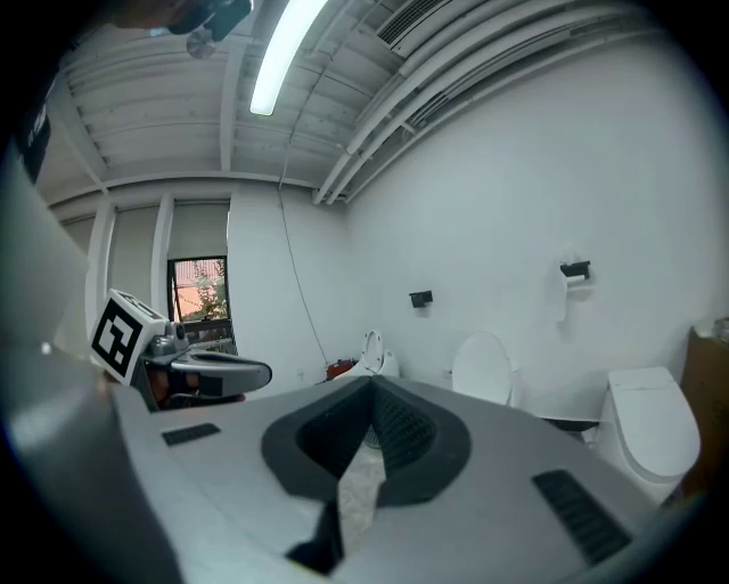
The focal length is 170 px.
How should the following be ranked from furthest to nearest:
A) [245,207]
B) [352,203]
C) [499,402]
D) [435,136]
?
[352,203], [245,207], [435,136], [499,402]

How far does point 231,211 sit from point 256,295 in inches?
42.53

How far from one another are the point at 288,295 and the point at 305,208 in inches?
48.85

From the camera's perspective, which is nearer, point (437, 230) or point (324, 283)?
point (437, 230)

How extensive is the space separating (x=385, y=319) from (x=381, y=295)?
0.287m

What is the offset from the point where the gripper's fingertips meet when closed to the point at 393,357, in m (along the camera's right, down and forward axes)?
(0.238, 0.585, 1.468)

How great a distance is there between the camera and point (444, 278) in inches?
53.45

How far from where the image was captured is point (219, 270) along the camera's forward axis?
5.425ft

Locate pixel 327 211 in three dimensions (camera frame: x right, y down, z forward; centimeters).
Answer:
(-61.3, -116.2, 235.6)

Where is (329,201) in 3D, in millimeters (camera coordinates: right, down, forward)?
(-563, -1273, 2256)

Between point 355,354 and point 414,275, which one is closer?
point 414,275

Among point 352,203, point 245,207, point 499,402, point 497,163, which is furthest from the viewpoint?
point 352,203

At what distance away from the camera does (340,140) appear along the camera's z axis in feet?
5.397

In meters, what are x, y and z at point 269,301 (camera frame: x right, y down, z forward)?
(-1.121, 0.122, 1.771)

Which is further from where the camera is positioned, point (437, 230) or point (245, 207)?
point (245, 207)

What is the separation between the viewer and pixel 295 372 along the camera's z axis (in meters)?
1.791

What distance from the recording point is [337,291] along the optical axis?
7.418 feet

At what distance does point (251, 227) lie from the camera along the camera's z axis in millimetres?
1746

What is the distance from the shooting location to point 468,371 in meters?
0.886

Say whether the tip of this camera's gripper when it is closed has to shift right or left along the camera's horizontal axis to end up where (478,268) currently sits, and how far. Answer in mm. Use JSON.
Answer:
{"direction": "right", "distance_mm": 803}

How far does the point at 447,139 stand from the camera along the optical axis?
3.710 feet

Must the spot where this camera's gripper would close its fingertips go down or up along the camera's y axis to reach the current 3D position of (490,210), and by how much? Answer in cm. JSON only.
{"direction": "up", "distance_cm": 61.5}

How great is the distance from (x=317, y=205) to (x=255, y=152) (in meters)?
1.070

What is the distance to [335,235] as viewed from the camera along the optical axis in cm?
237.5

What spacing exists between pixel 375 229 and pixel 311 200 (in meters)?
1.095

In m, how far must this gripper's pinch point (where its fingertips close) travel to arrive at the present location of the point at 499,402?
1.066

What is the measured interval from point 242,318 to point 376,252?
1685 mm
